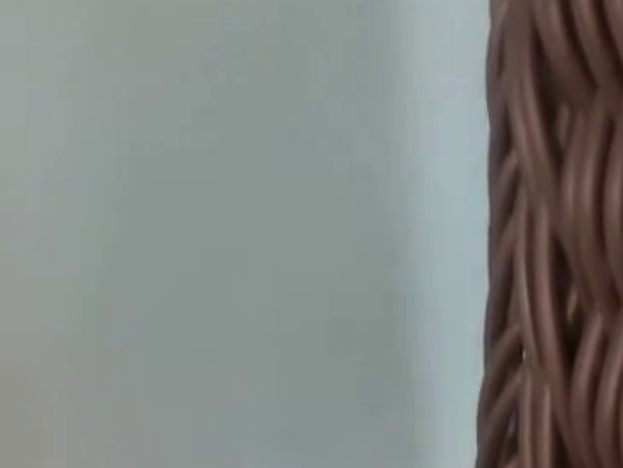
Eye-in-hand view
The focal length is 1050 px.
**Question:** How far off is pixel (x=129, y=105) from whoever took this picture? Answer in millimetres. Leave out the unit.
**Answer:** 265

**Question:** what is distance of pixel (x=64, y=35) to the camera
Answer in millimetres. Leave out the unit.
**Answer:** 252

**Question:** In this picture, how far from the camera is pixel (x=123, y=365)? Answer in millimetres. Leave out the unit.
**Answer:** 258

